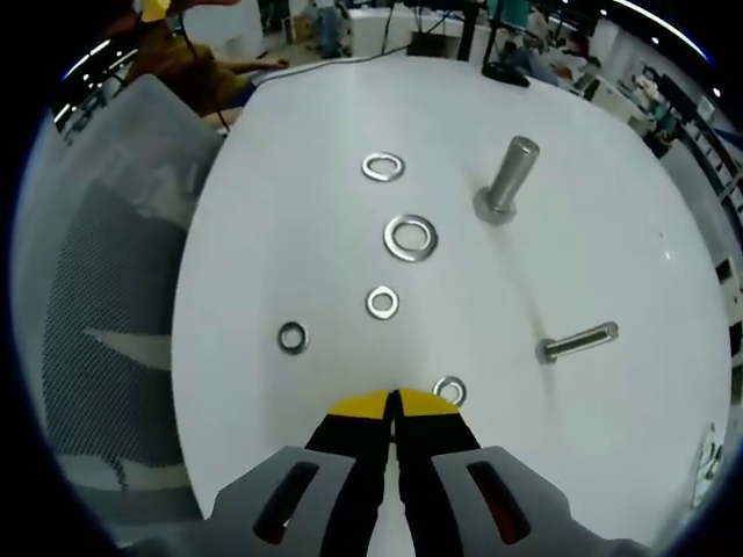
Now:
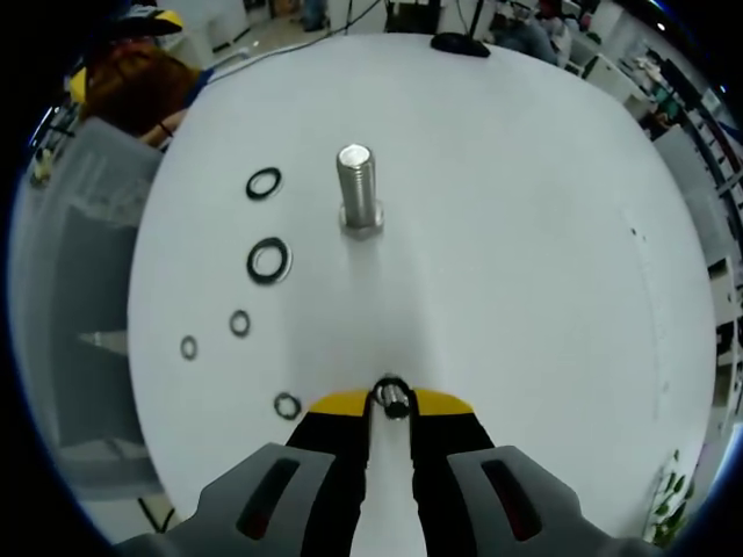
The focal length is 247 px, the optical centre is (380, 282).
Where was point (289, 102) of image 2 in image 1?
[378, 103]
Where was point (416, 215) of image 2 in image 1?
[530, 209]
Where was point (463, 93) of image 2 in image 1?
[524, 117]
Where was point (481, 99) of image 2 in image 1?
[538, 124]
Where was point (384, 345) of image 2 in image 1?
[535, 316]
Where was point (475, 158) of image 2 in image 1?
[553, 171]
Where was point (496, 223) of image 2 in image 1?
[580, 221]
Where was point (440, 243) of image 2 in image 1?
[552, 233]
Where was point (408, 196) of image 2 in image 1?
[520, 194]
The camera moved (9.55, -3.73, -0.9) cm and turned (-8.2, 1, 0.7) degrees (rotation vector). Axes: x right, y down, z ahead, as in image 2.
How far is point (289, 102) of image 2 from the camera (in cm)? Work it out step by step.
Match in image 1: (378, 103)
Lens distortion: too large to triangulate
Depth: about 21.5 cm
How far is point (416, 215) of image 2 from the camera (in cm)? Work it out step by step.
Match in image 1: (530, 209)
Lens distortion: too large to triangulate
Depth: about 17.3 cm
